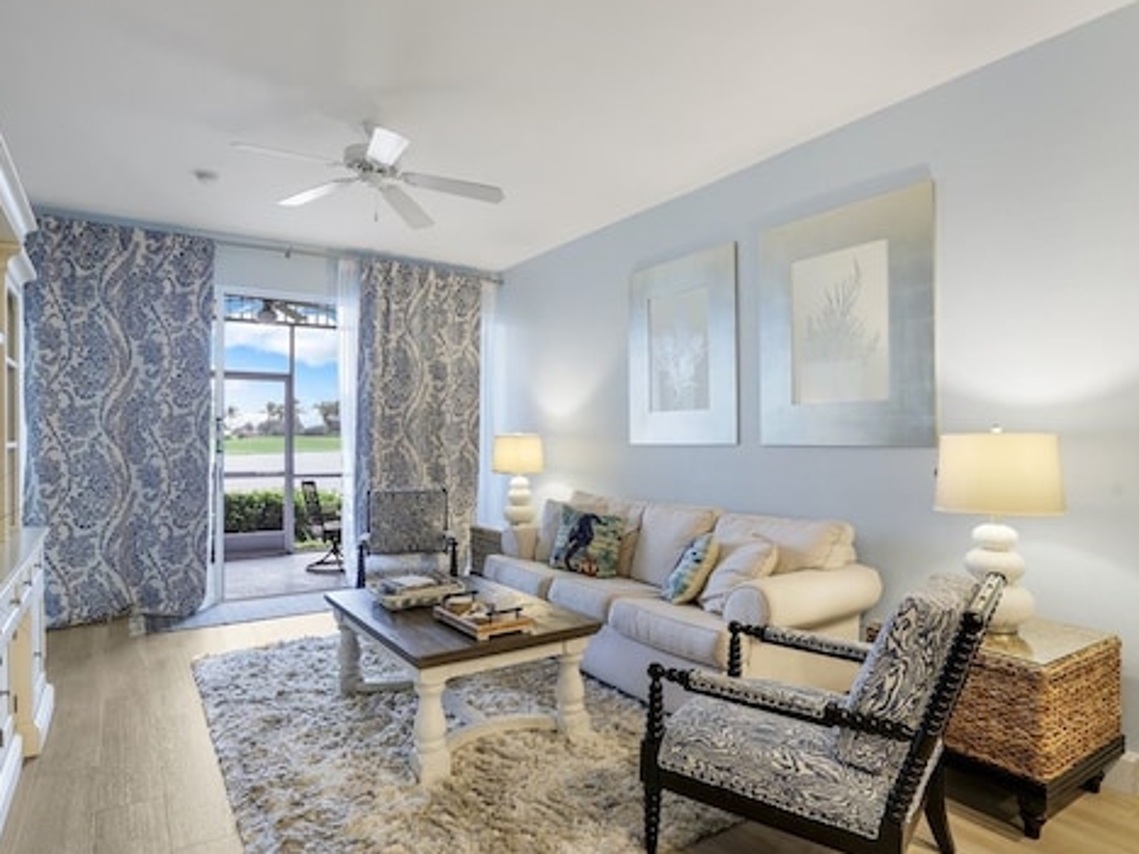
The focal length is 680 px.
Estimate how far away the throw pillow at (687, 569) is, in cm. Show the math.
Edge pixels: (713, 534), (672, 603)
Actual span ~ 39.4 cm
Span in the image = sqrt((713 - 672)**2 + (603 - 534)**2) = 80 px
Distance from the camera = focal length * actual span / span in the image = 680 * 39.4 / 80 = 334.9 cm
